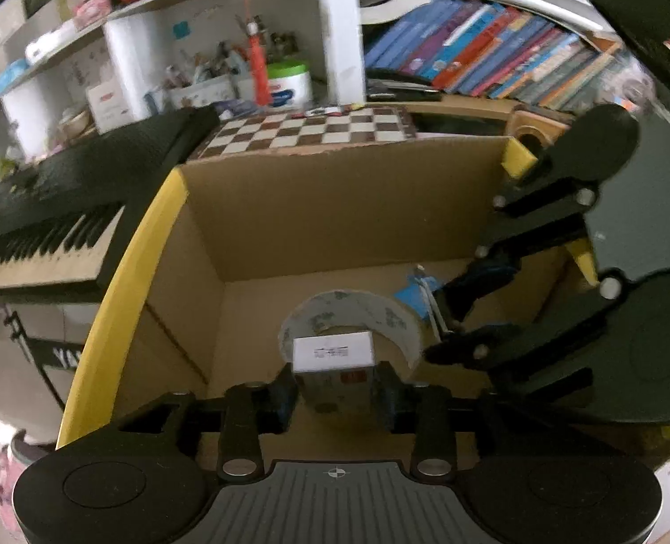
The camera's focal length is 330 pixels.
### Is the spot at (x=533, y=56) at less than 90 centimeters from the camera?
Yes.

### ok so the spot at (x=457, y=129) and the spot at (x=268, y=347), which one is further away from the camera in this shot
Reply in plain English.
The spot at (x=457, y=129) is the farther one.

### If I'm looking through this camera, how far away is the spot at (x=607, y=181)? A rough figure will do. Reply in plain English.
The depth is 9 centimeters.

### How far apart, point to point, are the spot at (x=607, y=181) and the spot at (x=533, y=56)? A rough figure will do. Reply in plain English.
I'd say 56 centimeters.

